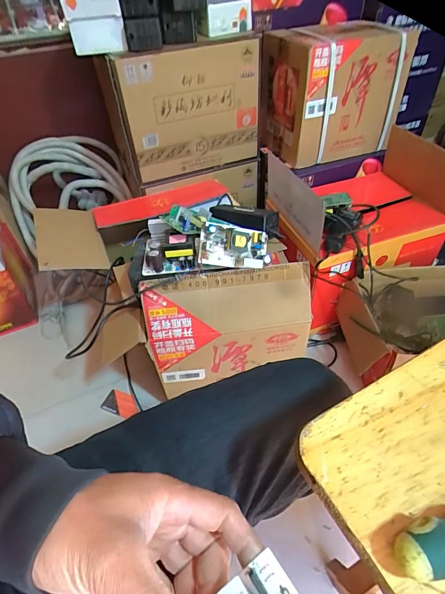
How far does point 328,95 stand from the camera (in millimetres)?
865

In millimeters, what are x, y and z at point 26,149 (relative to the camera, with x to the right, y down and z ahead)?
(-586, -441, 1050)

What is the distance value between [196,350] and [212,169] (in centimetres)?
60.7

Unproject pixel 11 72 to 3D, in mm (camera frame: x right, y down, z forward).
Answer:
(-624, -664, 1041)

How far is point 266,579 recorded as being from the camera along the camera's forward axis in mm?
209

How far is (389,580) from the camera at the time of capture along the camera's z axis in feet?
0.62

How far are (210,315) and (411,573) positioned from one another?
49.2 cm

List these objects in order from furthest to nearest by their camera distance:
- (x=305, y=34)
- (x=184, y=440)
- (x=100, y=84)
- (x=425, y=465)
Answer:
(x=100, y=84)
(x=305, y=34)
(x=184, y=440)
(x=425, y=465)

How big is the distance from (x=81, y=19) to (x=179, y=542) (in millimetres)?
916

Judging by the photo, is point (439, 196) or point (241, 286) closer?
point (241, 286)

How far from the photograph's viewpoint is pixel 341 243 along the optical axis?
77.8 centimetres

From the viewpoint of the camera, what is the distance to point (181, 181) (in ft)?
3.36

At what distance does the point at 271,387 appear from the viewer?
37.9 centimetres

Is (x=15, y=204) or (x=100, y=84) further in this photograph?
(x=15, y=204)

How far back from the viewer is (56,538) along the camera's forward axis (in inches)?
7.13

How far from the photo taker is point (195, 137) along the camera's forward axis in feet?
3.16

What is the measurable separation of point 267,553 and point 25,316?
1.03 meters

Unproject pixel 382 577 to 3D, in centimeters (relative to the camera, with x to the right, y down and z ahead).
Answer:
(8.7, 15.3, 19.2)

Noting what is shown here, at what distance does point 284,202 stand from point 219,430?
26.18 inches

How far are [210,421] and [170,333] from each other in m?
0.32

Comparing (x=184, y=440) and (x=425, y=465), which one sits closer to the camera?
(x=425, y=465)

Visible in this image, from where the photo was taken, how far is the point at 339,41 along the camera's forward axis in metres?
0.80

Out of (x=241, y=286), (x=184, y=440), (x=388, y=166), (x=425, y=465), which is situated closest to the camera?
(x=425, y=465)
